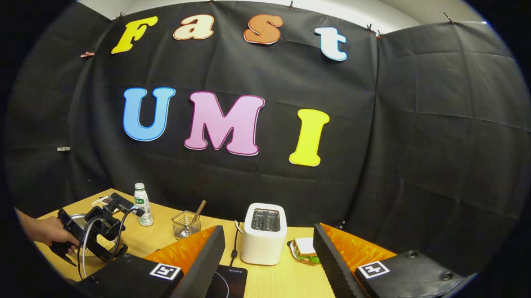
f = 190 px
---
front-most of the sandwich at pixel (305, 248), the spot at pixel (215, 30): The sandwich at pixel (305, 248).
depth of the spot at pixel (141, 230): 21 inches.
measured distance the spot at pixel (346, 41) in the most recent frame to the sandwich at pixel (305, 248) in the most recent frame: 49 inches.
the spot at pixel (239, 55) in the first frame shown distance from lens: 32 inches.
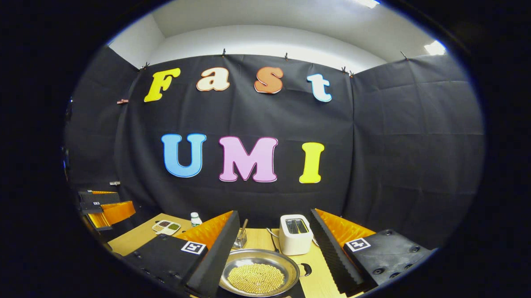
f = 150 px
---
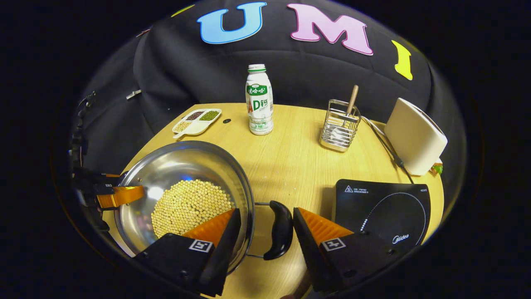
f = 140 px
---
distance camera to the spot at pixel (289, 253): 6 inches.
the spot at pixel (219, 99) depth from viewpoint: 24 inches.
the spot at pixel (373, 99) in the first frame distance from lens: 35 inches.
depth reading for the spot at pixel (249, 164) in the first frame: 34 inches.
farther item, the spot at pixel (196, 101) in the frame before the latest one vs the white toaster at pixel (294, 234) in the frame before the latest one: The spot at pixel (196, 101) in the frame before the latest one.
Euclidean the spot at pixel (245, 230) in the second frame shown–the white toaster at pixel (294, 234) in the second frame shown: 10 inches.
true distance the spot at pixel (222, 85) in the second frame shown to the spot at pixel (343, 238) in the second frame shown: 42 inches.
